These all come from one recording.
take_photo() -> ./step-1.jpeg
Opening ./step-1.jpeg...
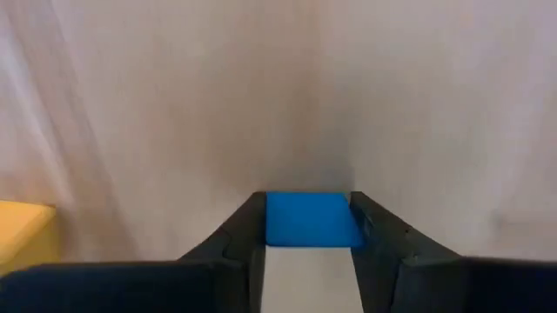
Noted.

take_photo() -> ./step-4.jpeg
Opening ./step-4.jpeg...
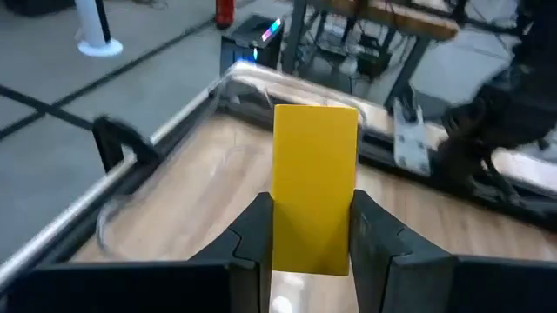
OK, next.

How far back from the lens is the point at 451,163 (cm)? 38.4 cm.
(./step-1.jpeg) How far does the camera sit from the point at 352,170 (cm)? 12.2 cm.
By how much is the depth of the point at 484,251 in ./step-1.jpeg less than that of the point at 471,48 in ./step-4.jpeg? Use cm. 344.9 cm.
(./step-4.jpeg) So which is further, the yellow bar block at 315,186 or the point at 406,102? The point at 406,102.
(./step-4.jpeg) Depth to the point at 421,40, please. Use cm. 125.2 cm.
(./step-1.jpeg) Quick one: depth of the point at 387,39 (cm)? 9.9 cm.
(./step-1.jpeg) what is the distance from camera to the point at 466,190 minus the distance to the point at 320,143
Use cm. 2.3 cm.
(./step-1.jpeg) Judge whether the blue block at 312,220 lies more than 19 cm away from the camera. No.
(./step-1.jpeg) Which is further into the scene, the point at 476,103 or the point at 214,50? The point at 476,103.
